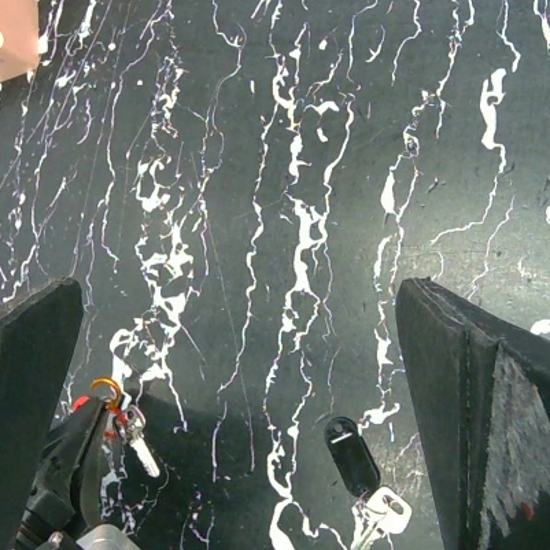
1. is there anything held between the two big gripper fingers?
no, there's nothing gripped between them.
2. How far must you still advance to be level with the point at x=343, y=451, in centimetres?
2.2
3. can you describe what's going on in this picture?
a gripper with two dark, worn fingers is above a black surface covered in white, vein-like streaks. there's a key with a black fob near the bottom, and a bunch with a key and some red and orange bits at the lower left. a pinkish-orange object just peeks in at the top left corner.
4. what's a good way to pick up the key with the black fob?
pinch the fob by its sides
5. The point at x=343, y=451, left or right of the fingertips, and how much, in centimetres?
5.6 to the right
